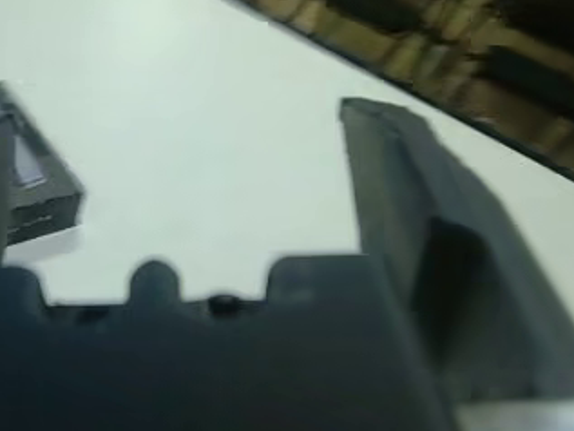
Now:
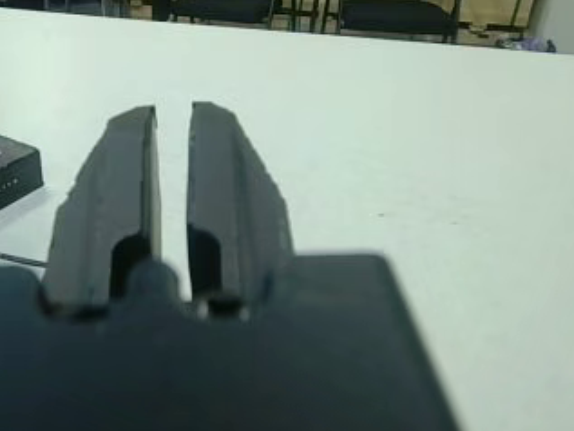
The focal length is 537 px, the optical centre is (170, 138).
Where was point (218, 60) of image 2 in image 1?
[324, 115]
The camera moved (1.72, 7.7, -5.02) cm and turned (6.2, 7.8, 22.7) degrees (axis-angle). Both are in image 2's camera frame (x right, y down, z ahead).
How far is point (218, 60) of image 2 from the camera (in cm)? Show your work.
Same point in image 1: (324, 115)
Lens distortion: small
With the camera's turn undone = (324, 115) rotated by (-6.2, -7.8, -22.7) degrees = (240, 130)
Parallax in y = 130 - 60 = 70 px
Pixels from centre = 130 - 138 = -8 px
Depth = (focal length × move down - pixels from centre × move ahead) / parallax = (537 × 7.7 - (-8) × (-5.02)) / 70 = (4134.9 - 40.16) / 70 = 4094.74 / 70 = 58.5 cm
